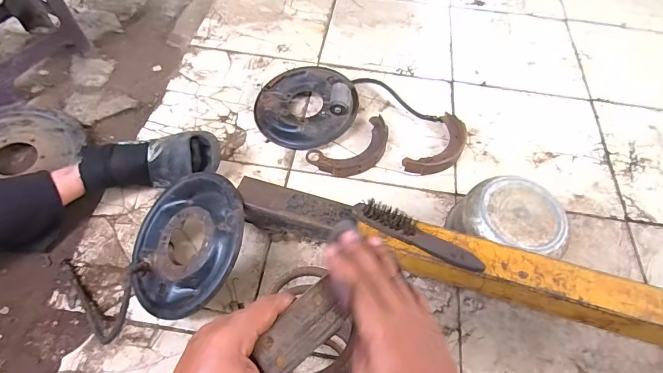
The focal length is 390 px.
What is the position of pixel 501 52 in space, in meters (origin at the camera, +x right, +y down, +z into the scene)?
(0.544, -0.430, 1.244)

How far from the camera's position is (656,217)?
922mm

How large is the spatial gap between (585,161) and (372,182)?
0.561 metres

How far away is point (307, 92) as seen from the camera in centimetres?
108.1

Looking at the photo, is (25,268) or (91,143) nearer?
(25,268)

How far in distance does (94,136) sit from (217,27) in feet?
1.664

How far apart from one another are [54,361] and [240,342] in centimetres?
63.9

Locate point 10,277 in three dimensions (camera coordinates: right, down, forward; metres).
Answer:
(-0.638, 0.180, 0.773)

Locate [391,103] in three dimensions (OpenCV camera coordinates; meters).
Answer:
(0.166, -0.231, 1.085)

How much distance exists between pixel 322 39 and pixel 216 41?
12.94 inches

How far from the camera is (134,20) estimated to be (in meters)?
1.264

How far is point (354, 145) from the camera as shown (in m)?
1.007

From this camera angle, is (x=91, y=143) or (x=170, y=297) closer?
(x=170, y=297)

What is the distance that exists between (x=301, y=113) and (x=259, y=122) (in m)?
0.114

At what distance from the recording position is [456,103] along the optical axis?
3.628ft

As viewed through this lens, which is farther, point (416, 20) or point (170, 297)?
point (416, 20)

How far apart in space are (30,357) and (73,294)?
12.1 cm

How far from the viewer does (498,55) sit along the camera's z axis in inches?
48.48

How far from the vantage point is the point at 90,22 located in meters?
1.221

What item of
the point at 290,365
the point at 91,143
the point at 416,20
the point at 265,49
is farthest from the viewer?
the point at 416,20

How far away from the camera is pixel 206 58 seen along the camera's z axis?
3.803ft

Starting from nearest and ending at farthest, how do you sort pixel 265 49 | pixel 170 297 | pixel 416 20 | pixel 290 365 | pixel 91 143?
pixel 290 365 < pixel 170 297 < pixel 91 143 < pixel 265 49 < pixel 416 20

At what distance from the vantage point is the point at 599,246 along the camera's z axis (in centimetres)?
86.1
